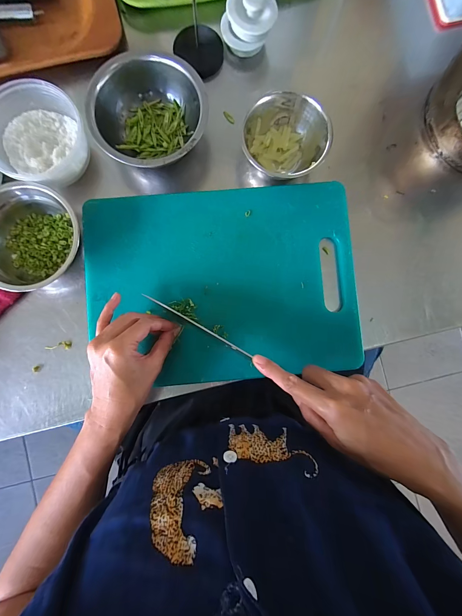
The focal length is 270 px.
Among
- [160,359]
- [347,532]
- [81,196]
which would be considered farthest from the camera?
[81,196]

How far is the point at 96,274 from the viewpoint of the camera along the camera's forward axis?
1.138ft

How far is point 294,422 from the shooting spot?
0.978 ft

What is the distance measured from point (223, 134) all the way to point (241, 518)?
0.474 meters

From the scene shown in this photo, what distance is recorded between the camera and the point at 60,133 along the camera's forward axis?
0.346 meters

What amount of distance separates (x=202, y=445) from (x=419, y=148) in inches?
19.40

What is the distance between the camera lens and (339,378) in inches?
9.87

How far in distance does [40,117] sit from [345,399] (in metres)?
0.477

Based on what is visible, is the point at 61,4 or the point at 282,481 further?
the point at 61,4

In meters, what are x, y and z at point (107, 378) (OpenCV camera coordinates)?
(-0.125, 0.071, 0.271)

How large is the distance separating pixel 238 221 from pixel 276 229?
2.00 inches

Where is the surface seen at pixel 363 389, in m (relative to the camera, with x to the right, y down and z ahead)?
(0.119, 0.073, 0.241)

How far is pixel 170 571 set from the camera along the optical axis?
6.76 inches

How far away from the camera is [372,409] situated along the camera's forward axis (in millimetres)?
232

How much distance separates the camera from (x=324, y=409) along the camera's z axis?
0.238m

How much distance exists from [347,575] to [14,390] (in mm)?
398

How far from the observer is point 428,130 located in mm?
369

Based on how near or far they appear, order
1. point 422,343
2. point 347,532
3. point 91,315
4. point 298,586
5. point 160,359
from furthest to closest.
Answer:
point 422,343, point 91,315, point 160,359, point 347,532, point 298,586

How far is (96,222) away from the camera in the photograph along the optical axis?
1.151 ft

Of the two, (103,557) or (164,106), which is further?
(164,106)

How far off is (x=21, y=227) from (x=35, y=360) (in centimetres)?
17.3

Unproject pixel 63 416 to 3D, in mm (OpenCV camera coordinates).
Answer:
(-217, 140, 346)
